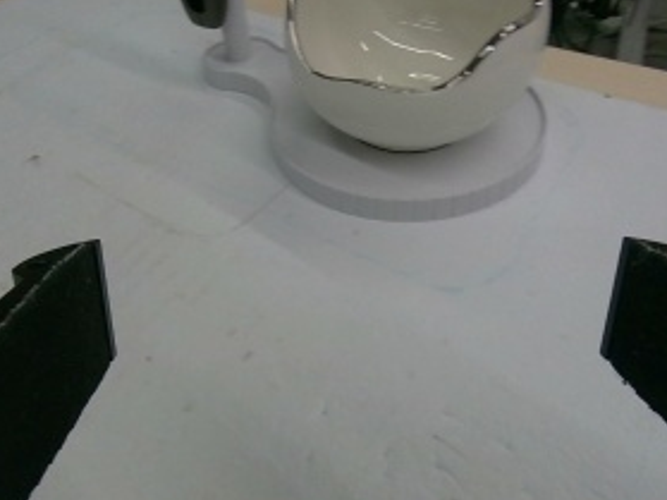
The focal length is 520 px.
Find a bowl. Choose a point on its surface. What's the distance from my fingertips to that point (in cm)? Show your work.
Where the fingertips would meet: at (341, 269), depth ≈ 11.2 cm
Bowl: at (414, 49), depth ≈ 32.0 cm
Ahead = object depth − fingertip depth = 32.0 − 11.2 = 20.8 cm
Right of the fingertips ≈ 6.2 cm
Down from the fingertips ≈ -12.4 cm
Straight-line distance = √(ahead² + right² + down²) = √(20.8² + 6.2² + (-12.4)²) = 25.0 cm
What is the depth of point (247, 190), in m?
0.304
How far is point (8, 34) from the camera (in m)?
0.502
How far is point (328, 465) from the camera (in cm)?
19.2
